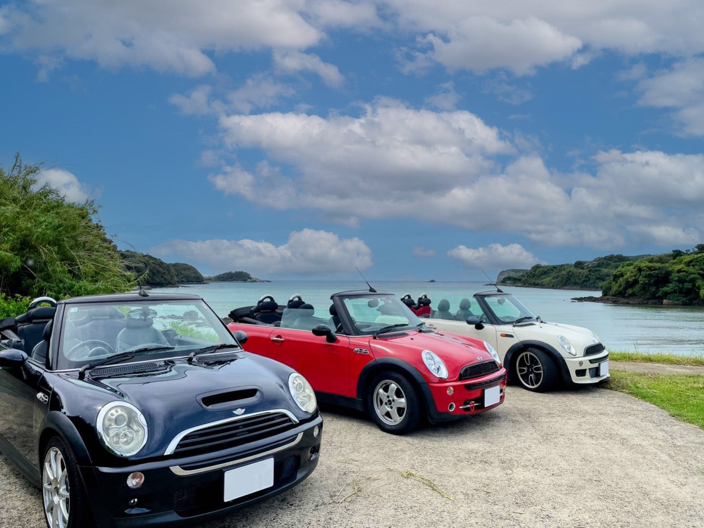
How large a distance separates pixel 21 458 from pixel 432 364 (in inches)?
145

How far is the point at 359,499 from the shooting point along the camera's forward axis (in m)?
3.90

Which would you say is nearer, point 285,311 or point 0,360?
point 0,360

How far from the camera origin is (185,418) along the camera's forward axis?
3.10 meters

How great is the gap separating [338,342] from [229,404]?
2.98 meters

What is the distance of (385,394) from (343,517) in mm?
2235

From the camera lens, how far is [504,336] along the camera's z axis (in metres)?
8.30

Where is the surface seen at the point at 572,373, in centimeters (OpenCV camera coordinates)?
(321, 160, 767)

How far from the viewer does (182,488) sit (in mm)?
2980

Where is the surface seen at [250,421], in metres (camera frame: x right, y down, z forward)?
(-0.64, 0.99, 3.30)

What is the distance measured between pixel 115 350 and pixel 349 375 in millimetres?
2762

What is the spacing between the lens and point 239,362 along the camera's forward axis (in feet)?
13.2

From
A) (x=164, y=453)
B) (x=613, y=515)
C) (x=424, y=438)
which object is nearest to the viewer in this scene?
(x=164, y=453)

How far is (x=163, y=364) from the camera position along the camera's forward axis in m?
3.83

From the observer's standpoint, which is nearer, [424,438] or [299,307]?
[424,438]

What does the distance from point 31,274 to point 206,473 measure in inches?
487

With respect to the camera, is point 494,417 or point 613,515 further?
point 494,417

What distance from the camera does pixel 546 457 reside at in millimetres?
4881

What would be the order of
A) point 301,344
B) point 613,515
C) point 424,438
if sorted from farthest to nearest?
point 301,344 → point 424,438 → point 613,515

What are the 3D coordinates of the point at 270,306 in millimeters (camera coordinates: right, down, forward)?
(-1227, 638, 7934)

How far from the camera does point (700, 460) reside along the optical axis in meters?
4.91

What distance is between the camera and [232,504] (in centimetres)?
315

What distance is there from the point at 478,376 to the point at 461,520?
2.37 metres
